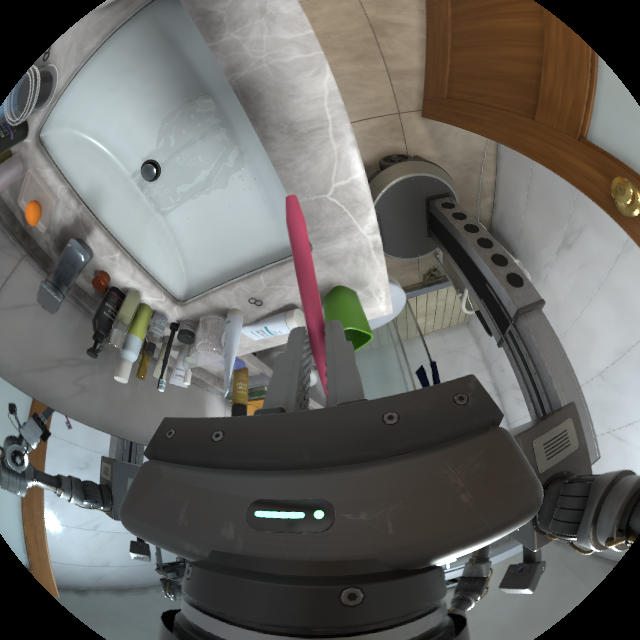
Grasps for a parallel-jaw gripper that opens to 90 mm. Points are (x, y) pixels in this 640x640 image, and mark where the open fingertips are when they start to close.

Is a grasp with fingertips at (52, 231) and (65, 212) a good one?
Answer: No

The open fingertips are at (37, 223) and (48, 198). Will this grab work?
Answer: Yes

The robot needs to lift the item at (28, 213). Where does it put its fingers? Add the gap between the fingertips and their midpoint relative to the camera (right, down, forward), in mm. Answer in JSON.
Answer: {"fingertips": [[34, 193], [45, 220]], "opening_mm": 59, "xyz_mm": [-472, -190, 139]}

